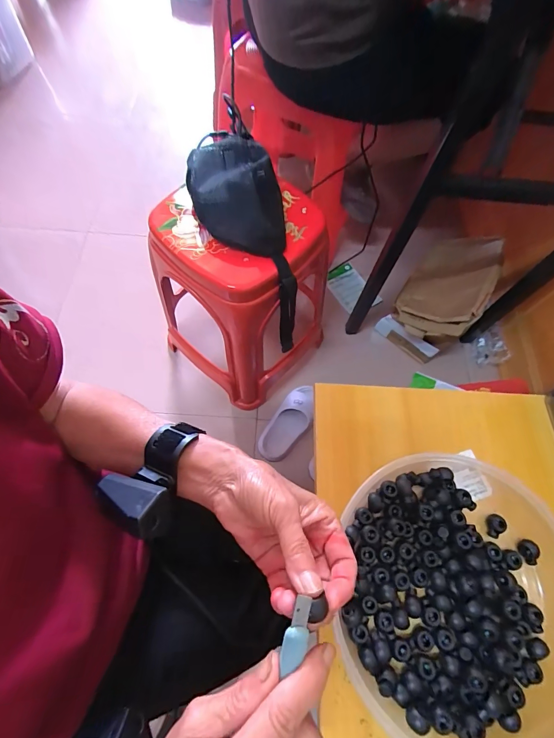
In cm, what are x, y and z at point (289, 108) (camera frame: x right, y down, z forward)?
(2.8, -56.3, 72.8)

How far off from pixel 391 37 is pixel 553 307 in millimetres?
667

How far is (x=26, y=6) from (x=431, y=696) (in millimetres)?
2747

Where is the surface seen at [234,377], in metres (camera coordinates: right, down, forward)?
(-0.100, 0.021, 0.800)

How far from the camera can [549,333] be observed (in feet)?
2.717

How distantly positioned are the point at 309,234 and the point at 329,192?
0.408m

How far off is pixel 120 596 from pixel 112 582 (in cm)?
2.5

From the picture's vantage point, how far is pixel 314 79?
66.5 centimetres

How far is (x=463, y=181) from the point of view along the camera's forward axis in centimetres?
54.3

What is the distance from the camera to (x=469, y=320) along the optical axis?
0.787m

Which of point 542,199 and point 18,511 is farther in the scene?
point 542,199

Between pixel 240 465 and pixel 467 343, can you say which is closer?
pixel 240 465

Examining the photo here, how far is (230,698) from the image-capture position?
18.5cm

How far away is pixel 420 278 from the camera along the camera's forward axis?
96.1cm

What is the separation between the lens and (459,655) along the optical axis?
0.288m

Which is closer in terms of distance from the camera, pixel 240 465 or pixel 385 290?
pixel 240 465

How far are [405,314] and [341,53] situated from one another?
55.6 cm

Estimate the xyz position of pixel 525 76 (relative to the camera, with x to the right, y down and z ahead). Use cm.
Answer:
(34.7, -40.8, 47.0)

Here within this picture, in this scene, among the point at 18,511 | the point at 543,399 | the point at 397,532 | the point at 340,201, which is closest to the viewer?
the point at 18,511

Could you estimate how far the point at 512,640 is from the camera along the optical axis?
0.287 meters

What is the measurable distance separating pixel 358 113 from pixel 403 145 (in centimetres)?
14.2

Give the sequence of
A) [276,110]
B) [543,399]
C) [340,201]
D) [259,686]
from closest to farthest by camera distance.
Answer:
[259,686]
[543,399]
[276,110]
[340,201]

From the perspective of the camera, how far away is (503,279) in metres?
0.980
